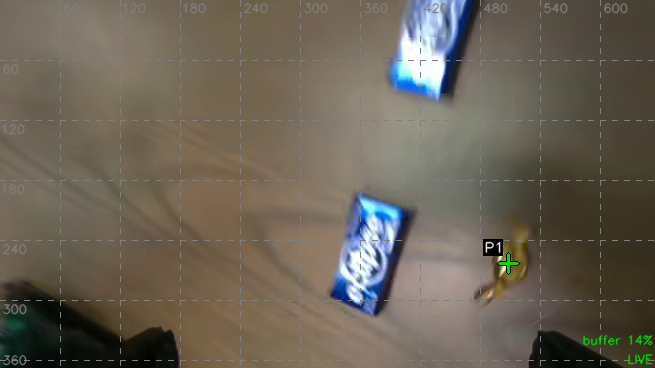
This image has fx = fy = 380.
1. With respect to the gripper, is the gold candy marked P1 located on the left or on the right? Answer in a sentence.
The side of the gripper that the gold candy marked P1 is on is the right.
